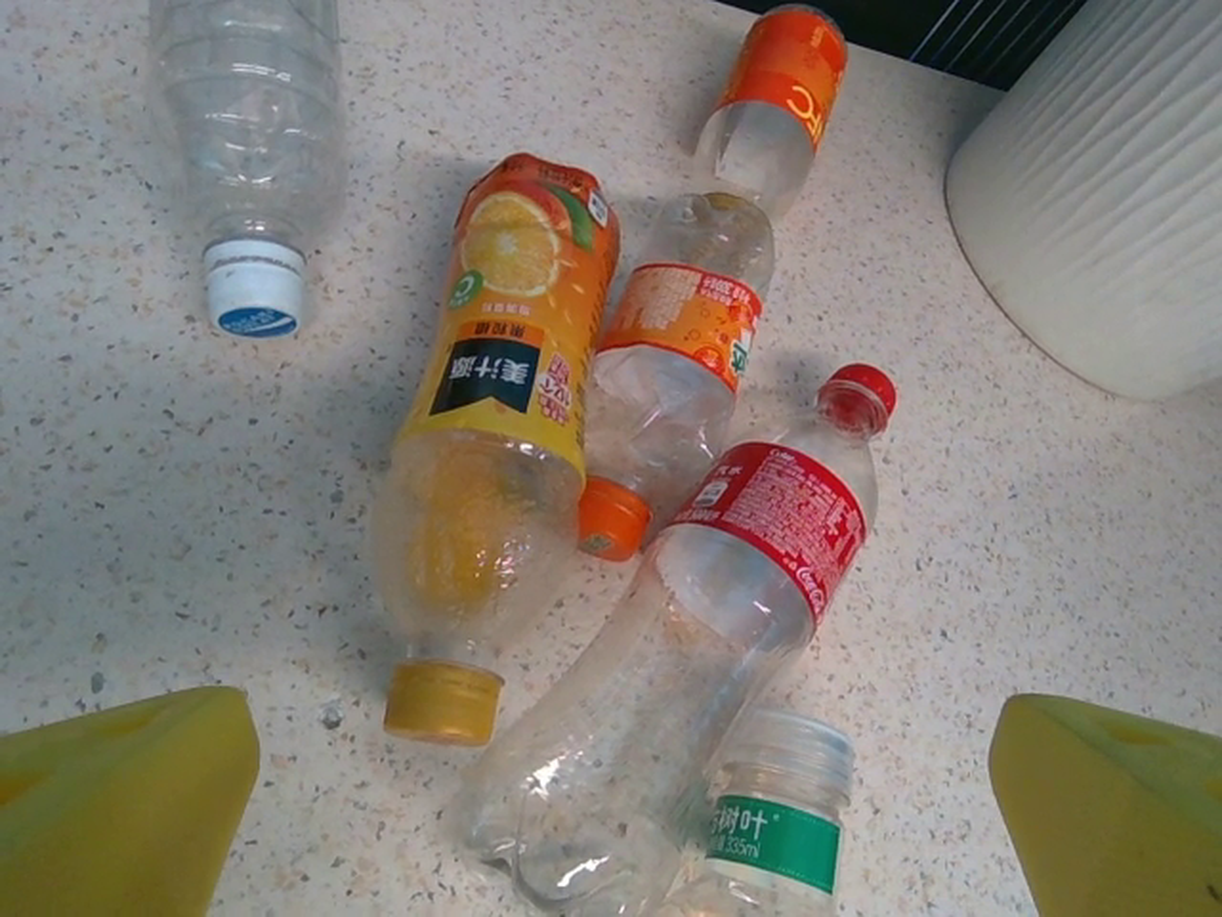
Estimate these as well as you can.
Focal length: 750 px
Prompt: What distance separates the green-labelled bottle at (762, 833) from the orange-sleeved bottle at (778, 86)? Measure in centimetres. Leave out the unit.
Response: 32.5

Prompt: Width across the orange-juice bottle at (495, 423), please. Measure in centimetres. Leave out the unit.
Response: 5.8

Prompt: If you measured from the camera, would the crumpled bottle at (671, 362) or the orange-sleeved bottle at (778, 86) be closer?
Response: crumpled bottle

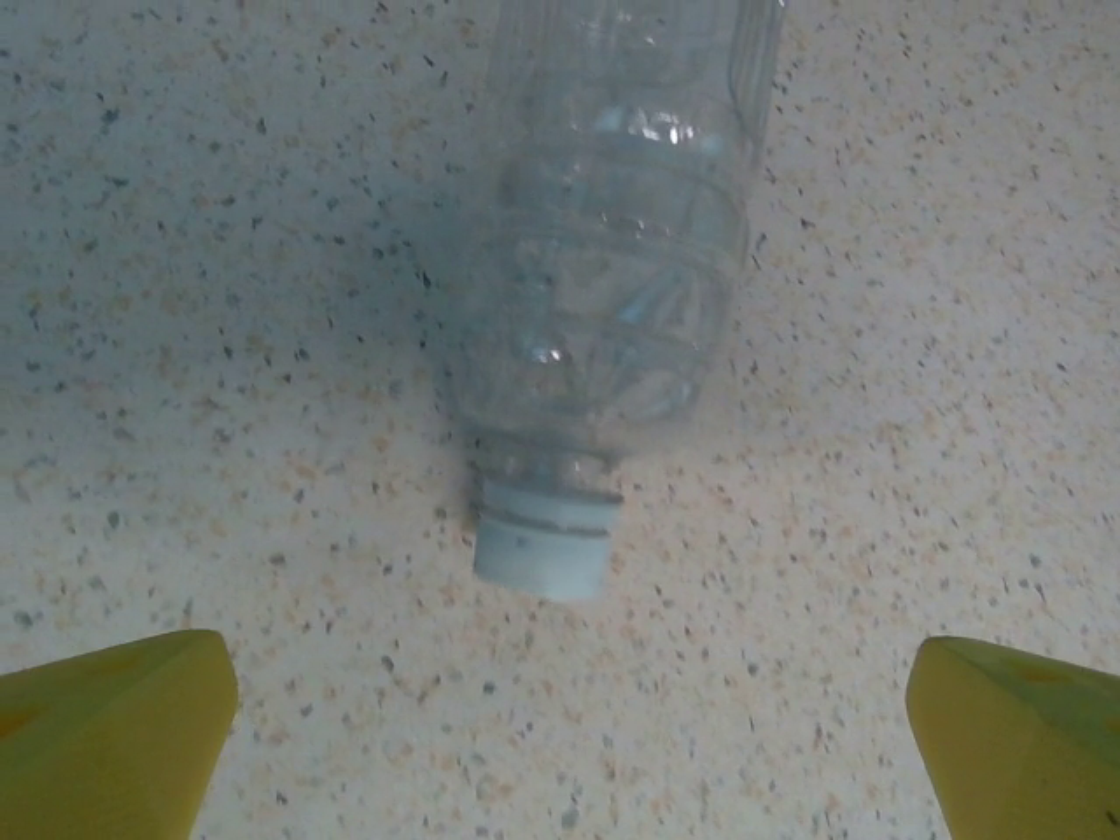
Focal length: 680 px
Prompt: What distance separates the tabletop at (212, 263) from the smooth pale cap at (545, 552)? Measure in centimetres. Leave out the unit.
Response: 10.6

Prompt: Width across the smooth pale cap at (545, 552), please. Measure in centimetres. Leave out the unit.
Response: 2.9

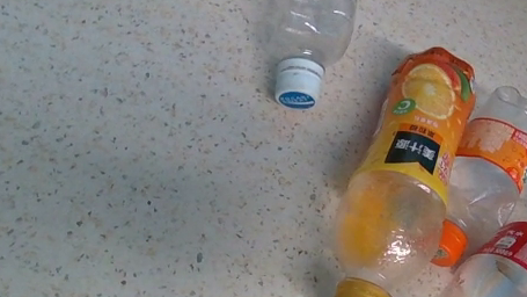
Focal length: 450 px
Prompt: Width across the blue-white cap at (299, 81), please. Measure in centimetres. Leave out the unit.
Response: 2.8

